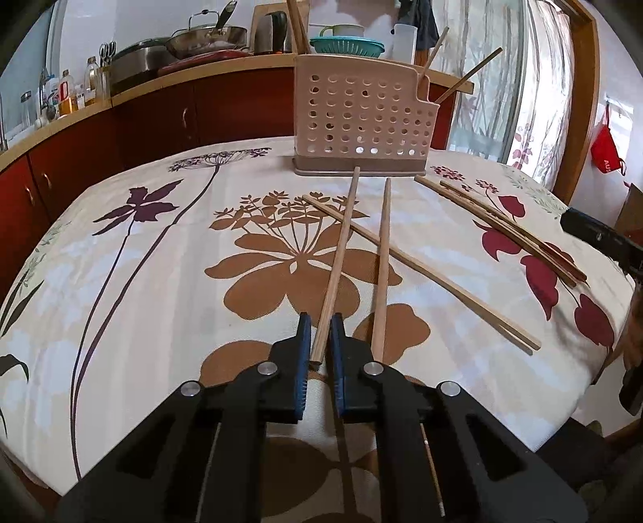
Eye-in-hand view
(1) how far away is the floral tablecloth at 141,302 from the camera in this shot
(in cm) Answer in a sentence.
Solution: I'd estimate 13.4 centimetres.
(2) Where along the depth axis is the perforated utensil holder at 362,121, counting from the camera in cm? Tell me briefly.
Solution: Close to 24.7 centimetres.
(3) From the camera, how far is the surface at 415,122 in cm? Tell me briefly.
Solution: Close to 26.2 centimetres.
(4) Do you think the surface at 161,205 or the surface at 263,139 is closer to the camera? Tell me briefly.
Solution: Closer: the surface at 161,205
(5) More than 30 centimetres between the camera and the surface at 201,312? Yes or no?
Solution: no
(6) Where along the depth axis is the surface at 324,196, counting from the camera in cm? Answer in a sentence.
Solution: It's 24.4 centimetres away.
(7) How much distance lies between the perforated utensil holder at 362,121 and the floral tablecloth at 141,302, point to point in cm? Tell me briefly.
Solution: 27.5 centimetres
